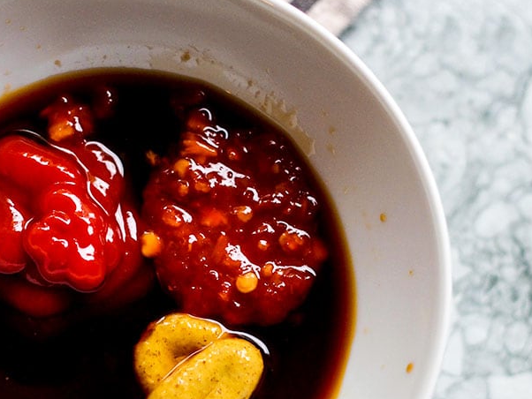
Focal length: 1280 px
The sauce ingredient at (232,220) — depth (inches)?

11 inches.

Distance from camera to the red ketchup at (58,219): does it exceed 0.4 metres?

Nope.

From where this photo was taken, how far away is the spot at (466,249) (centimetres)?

31 centimetres.

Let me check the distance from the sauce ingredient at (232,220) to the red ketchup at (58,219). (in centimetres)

4 centimetres.

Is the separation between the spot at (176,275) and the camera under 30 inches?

Yep.

